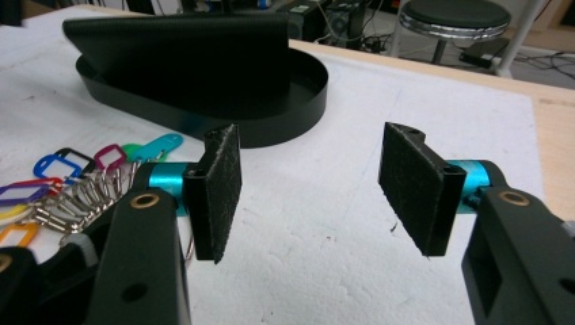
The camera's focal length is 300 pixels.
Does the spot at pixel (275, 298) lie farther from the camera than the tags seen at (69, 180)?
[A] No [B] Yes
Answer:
[A] No
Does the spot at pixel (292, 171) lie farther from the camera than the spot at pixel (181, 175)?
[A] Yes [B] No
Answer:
[A] Yes
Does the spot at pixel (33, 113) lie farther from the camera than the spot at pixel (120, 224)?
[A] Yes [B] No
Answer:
[A] Yes
